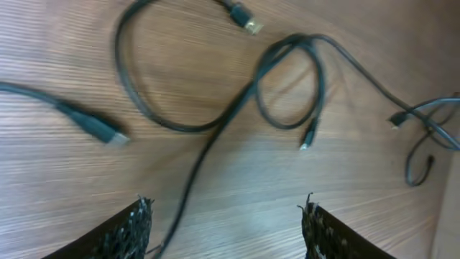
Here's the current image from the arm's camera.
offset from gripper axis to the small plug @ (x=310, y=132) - Right 10.7 centimeters; down 6.6 centimeters.
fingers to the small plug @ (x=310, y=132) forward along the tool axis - 20.7 centimeters.
